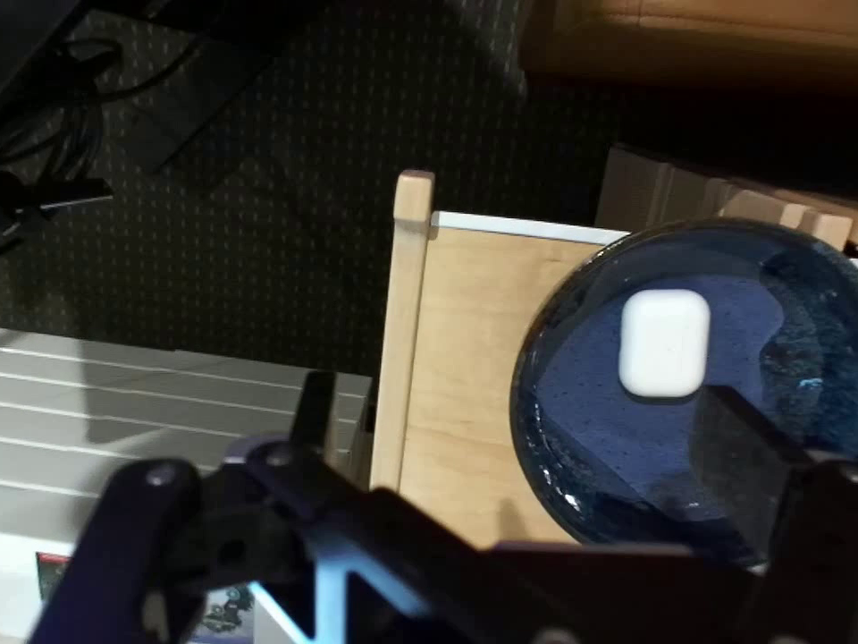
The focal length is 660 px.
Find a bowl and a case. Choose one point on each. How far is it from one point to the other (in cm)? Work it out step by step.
Bowl: pixel (591, 437), depth ~ 38.9 cm
Case: pixel (665, 342), depth ~ 35.7 cm
Difference in the image plane ~ 6.5 cm
Depth difference = 38.9 - 35.7 = 3.2 cm
Distance = sqrt(difference in the image plane**2 + depth difference**2) = sqrt(6.5**2 + 3.2**2) = 7.2 cm
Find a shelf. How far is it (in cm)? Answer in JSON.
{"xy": [475, 357], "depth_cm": 39.7}
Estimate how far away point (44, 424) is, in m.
0.79
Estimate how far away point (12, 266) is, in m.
1.18
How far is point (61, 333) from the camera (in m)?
1.22
